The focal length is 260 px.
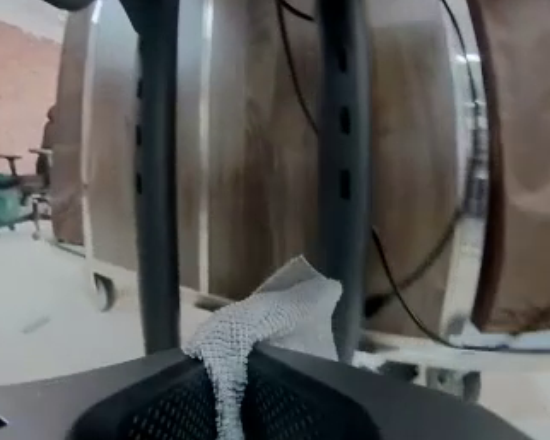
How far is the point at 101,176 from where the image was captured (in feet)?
1.68

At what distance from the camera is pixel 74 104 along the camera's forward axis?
0.61 m

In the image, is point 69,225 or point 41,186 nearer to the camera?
point 69,225

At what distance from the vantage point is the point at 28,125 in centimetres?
255.4

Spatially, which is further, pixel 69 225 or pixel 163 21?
pixel 69 225

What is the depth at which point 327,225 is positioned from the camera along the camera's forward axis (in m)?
0.22

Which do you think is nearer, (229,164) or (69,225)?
(229,164)

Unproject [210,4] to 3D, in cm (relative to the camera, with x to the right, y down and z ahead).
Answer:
(-9.8, -37.1, 34.9)

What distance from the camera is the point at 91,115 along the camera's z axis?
0.51m

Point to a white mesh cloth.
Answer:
[236,370]

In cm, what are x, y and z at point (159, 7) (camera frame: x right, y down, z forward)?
(-12.3, -24.3, 22.0)

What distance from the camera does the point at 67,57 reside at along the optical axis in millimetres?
601

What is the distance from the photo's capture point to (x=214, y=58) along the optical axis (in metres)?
0.36

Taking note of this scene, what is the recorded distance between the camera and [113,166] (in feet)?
1.61

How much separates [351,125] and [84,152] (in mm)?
647

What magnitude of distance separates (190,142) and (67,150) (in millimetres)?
586

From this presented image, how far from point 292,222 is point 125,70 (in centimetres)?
47.9

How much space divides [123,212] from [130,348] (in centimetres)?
34.2
